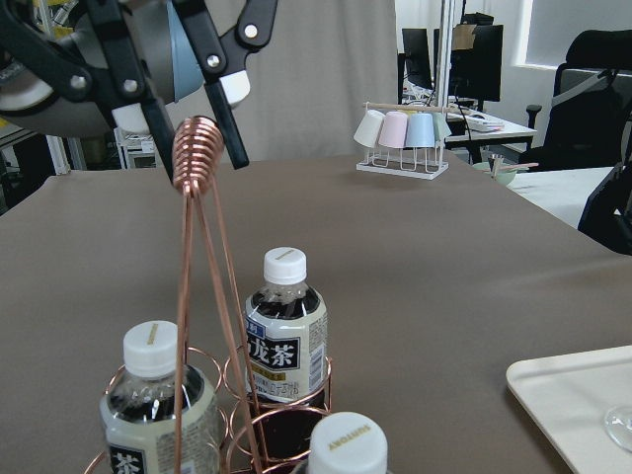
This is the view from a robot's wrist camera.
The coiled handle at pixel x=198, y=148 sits 18.5 cm from the camera.
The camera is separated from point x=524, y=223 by 90.8 cm.
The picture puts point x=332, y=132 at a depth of 202.7 cm.
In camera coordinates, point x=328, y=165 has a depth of 135.5 cm.
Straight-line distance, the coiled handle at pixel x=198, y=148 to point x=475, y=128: 223.3 cm.
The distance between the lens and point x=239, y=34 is 18.4 cm.
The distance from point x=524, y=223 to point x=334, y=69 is 127.4 cm.
